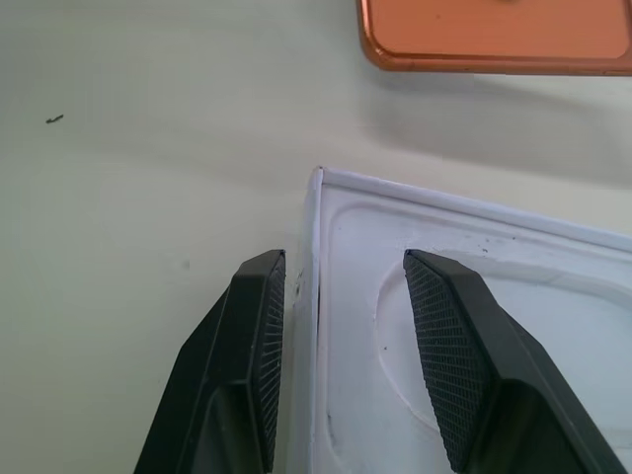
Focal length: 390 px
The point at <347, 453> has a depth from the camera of 0.09 meters.
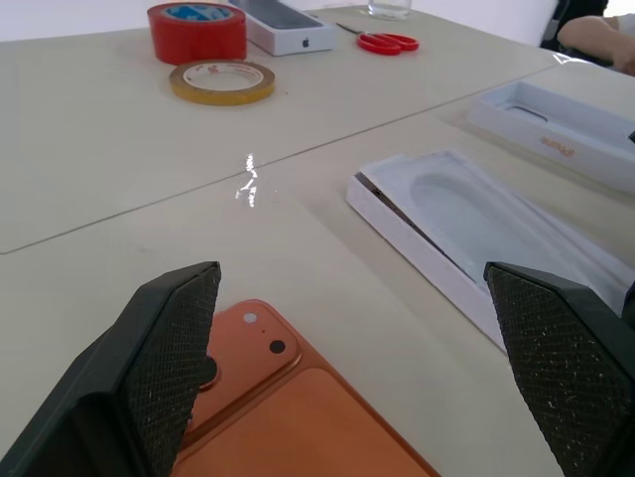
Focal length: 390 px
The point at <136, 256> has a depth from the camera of 0.22 meters.
